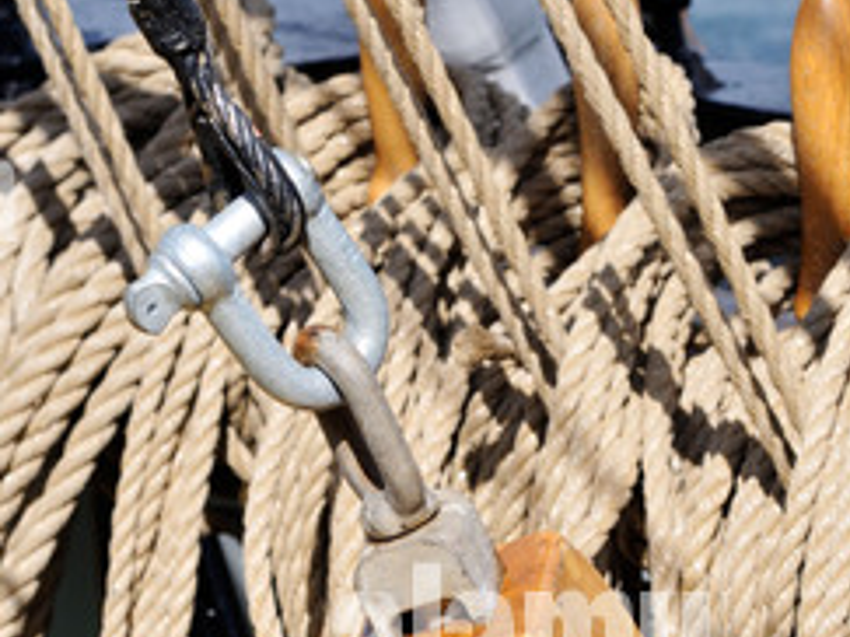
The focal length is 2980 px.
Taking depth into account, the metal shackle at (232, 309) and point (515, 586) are 14 cm apart.
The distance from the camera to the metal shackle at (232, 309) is 94 cm.
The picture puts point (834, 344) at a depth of 131 cm.
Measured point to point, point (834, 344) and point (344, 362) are 41 cm apart.
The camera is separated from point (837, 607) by 123 cm.
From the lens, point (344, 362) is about 95 cm away.
